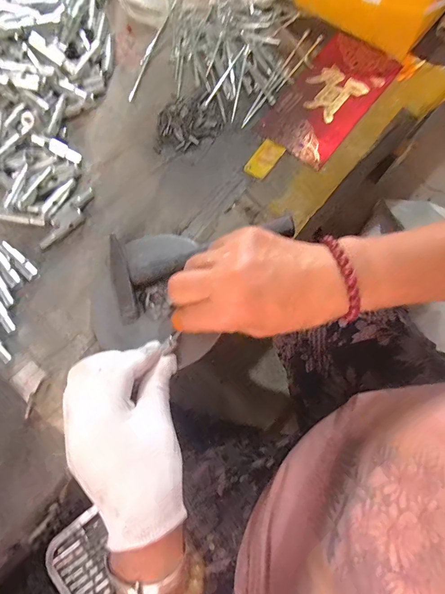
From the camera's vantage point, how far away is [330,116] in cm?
36.8

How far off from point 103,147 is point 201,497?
438 millimetres

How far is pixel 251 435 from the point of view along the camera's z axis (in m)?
0.51

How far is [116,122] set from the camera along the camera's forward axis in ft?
1.25

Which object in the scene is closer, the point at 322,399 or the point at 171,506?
the point at 171,506

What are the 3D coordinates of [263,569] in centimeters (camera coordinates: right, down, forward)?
(4.3, 28.6, 35.7)

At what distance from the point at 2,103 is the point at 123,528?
16.22 inches

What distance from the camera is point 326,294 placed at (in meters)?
0.25

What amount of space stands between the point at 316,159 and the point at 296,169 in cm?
2.5

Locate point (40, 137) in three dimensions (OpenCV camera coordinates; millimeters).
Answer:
(-188, -165, 351)

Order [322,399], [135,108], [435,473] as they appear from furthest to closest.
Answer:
[322,399], [135,108], [435,473]

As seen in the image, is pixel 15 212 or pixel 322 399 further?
pixel 322 399

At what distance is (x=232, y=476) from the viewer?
0.45 meters

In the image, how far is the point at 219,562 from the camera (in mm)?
406

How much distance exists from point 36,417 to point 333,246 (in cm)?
29.2

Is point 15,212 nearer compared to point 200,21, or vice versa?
point 15,212

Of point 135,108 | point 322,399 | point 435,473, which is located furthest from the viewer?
point 322,399

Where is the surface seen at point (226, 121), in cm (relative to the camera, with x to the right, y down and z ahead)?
(0.5, -19.3, 37.4)

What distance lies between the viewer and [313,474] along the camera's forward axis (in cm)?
35.9

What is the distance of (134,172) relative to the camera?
36.2 centimetres

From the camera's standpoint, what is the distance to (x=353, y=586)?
21.4 cm

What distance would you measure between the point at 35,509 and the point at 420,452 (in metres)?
0.31

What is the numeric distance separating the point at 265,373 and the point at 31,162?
0.68 metres
